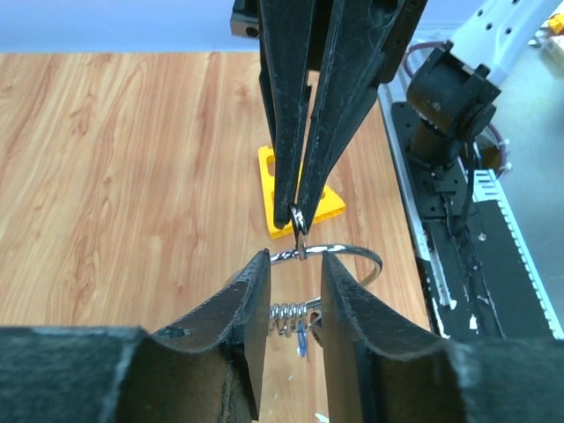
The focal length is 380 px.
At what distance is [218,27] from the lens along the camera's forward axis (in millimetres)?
673

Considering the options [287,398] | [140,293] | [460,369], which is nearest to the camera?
[460,369]

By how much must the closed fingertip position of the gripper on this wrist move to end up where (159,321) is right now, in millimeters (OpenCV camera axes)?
(-130, 93, 242)

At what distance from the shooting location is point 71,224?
0.454 m

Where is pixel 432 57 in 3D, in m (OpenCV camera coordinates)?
(0.157, -0.160, 0.389)

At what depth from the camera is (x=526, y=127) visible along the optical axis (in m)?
0.536

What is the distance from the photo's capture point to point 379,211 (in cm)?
46.2

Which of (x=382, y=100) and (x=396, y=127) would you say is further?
(x=382, y=100)

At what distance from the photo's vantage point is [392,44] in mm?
154

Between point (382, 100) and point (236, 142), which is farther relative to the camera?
point (382, 100)

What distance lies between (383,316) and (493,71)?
0.366 metres

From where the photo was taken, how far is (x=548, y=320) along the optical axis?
1.258 ft

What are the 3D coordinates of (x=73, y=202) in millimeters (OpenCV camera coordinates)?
(-252, -11, 471)

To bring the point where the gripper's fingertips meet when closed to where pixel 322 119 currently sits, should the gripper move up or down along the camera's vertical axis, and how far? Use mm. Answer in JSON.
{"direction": "up", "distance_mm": 49}

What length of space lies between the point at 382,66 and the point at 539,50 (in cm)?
65.5

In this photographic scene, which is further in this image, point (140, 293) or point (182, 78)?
point (182, 78)

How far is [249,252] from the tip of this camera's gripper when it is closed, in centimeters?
28.8

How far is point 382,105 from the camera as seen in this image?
0.563 m

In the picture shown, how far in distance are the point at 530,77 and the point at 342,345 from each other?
0.696 meters

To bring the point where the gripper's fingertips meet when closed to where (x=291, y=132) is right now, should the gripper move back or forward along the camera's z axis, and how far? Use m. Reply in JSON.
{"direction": "back", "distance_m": 0.021}

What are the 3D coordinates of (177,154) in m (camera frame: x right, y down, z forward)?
(-0.138, -0.075, 0.512)

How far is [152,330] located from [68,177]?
23.8cm

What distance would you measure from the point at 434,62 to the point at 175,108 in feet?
1.166

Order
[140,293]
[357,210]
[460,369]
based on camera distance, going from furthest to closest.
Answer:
[357,210], [140,293], [460,369]

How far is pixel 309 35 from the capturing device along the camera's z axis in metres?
0.116

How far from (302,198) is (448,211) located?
0.366 m

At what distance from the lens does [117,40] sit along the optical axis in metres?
0.685
